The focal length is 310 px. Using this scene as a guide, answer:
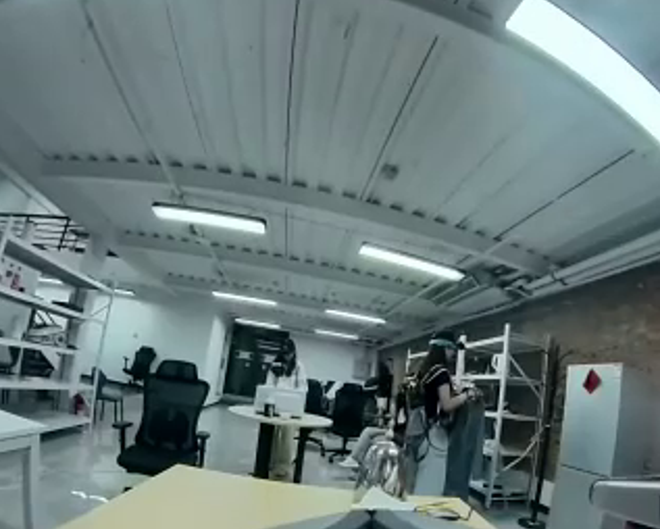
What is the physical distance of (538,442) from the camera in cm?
245.2

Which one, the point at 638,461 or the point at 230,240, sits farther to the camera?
the point at 230,240

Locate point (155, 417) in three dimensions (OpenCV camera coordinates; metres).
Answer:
(-1.317, 1.032, 1.971)

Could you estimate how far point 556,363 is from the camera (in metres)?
2.72

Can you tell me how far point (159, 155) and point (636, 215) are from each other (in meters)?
4.13

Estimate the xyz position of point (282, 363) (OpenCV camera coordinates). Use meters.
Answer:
(-0.526, 1.027, 3.216)

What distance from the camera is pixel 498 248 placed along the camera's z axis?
3.14 meters

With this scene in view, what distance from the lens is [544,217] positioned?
2.63 metres

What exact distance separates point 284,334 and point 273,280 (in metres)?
0.95

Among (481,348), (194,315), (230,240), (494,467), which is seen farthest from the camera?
(194,315)

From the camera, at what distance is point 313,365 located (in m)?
5.37

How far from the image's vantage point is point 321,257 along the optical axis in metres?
4.59

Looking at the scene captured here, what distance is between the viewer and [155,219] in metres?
4.10

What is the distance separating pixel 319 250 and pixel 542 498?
4.01 m

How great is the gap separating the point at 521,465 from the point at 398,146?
3.38 m

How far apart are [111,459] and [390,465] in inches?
130.29

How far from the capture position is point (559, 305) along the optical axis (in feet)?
9.97

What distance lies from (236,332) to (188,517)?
16.379 ft

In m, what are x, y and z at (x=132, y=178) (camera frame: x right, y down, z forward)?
(-1.865, -0.906, 2.895)

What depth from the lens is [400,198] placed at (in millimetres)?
2963

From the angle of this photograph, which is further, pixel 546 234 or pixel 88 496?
pixel 546 234

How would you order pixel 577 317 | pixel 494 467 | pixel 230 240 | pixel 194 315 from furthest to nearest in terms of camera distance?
pixel 194 315, pixel 230 240, pixel 577 317, pixel 494 467
